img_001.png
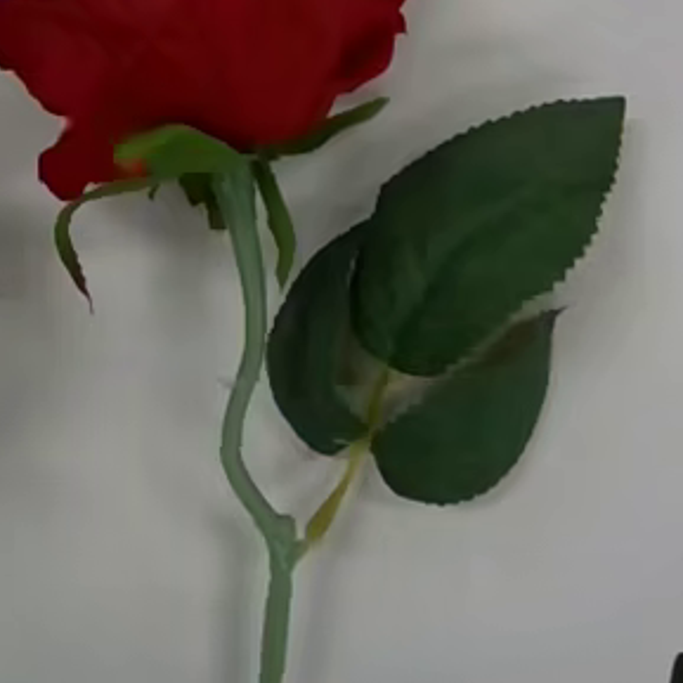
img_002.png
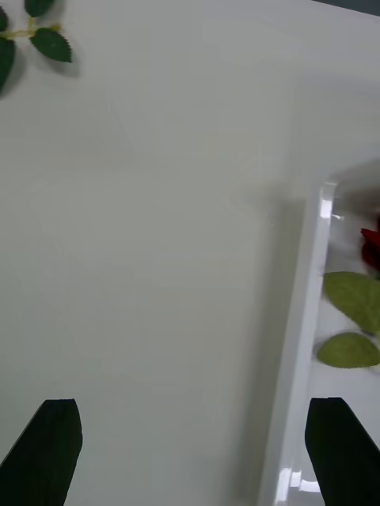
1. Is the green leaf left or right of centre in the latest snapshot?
left
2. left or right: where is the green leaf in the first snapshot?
right
